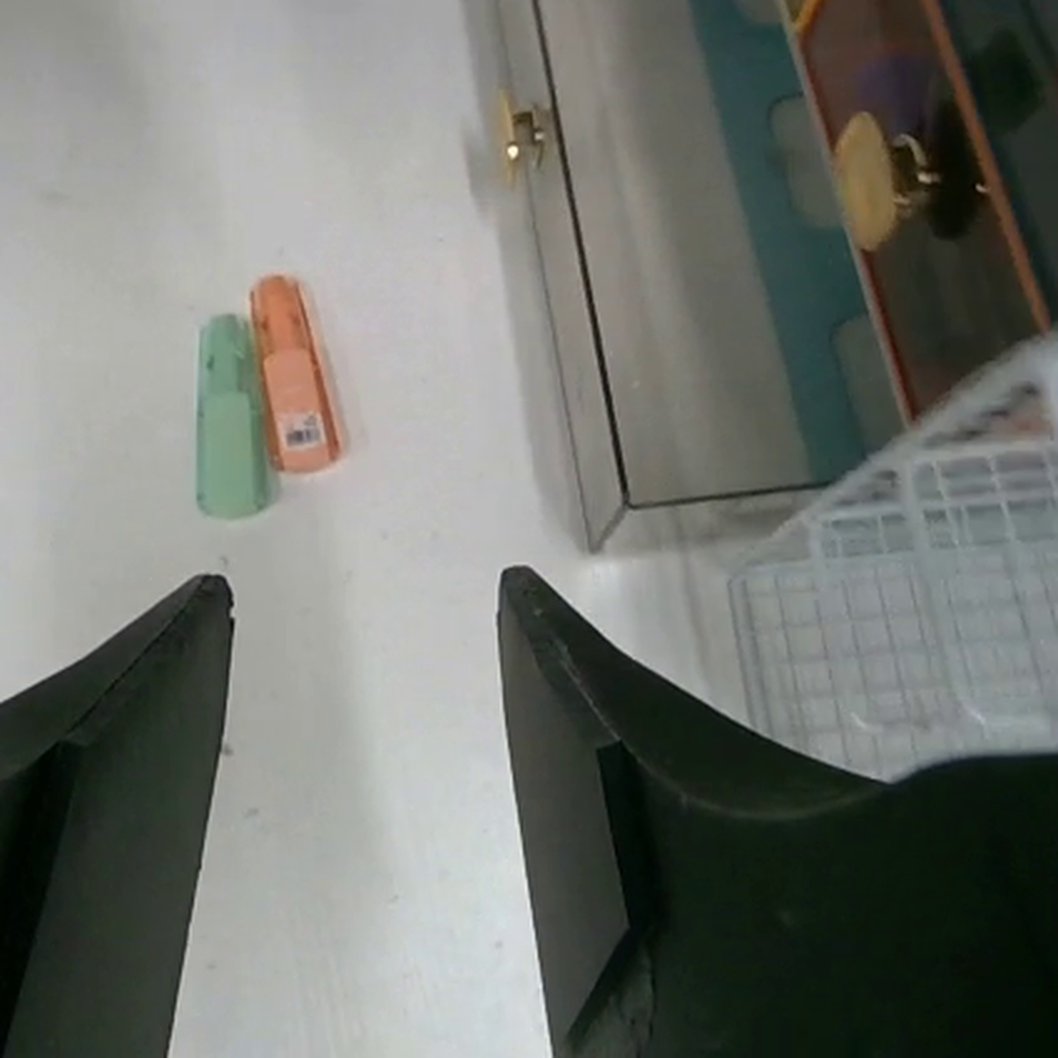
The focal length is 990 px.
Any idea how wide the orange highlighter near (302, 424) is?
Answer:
I'd estimate 2.4 cm.
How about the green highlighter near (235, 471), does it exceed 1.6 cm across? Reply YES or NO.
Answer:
YES
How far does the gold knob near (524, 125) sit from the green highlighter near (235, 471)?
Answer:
Close to 17.3 cm.
